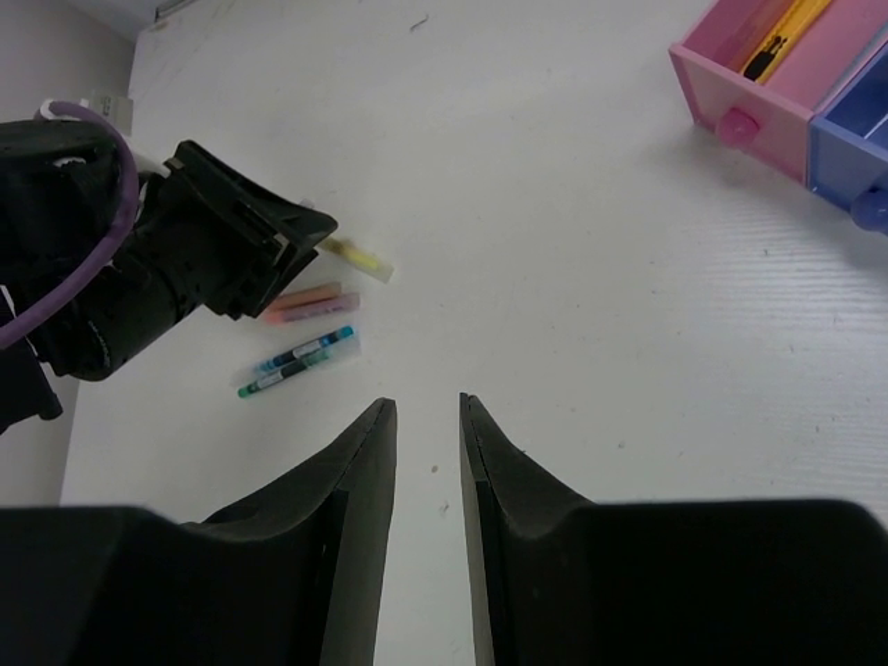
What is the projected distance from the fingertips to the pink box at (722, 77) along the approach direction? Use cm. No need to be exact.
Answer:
16 cm in the pointing direction.
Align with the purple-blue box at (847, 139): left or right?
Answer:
The answer is right.
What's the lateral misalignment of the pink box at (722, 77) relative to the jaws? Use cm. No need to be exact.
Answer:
Looks like 13 cm right.
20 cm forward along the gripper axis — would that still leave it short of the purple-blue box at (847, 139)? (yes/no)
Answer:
no
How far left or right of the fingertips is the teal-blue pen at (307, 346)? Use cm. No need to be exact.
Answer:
Probably 11 cm left.
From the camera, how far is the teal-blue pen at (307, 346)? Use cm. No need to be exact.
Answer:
Somewhere near 45 cm.
